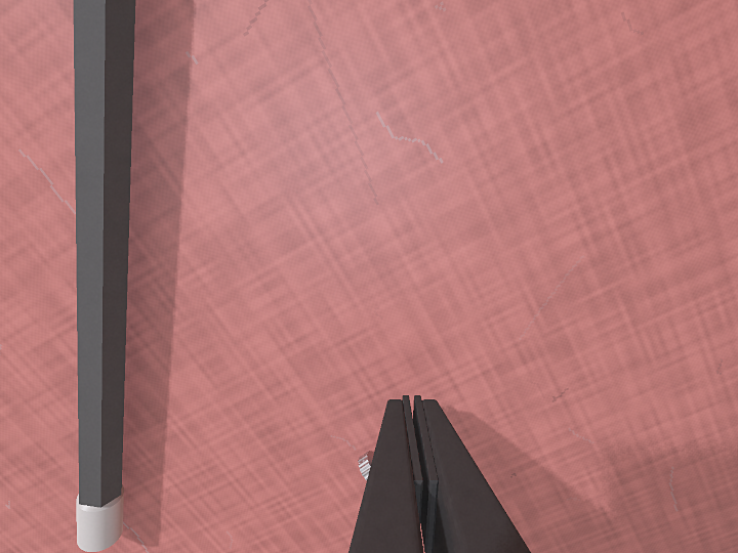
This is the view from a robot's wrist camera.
> Please check if the fingers are aligned to the pencil within 1.5 inches. Write 1 for yes and 0 for no.
0
> The surface at 671,218: how do the jaws need to move on all three axes to get there?
2.1 inches right; 1.7 inches up; 0.4 inches forward
> Is the surface at 710,546 to the gripper's left or to its right?
right
> distance left right from fingers to the surface at 130,540?
2.9 inches left
